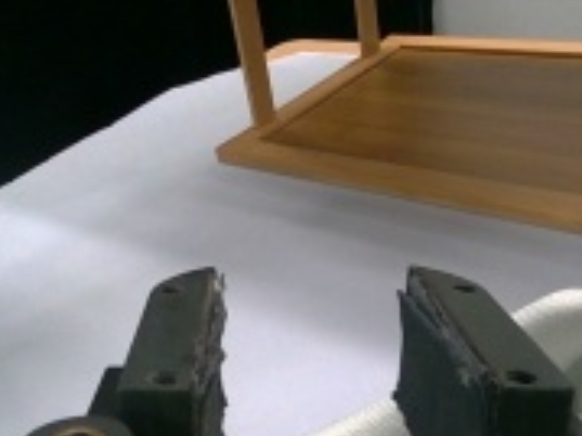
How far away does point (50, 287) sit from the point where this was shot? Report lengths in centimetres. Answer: 39.3 centimetres, roughly.
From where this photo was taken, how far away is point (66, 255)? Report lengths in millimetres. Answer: Somewhere near 423 millimetres.
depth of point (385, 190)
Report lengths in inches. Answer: Its depth is about 16.4 inches.
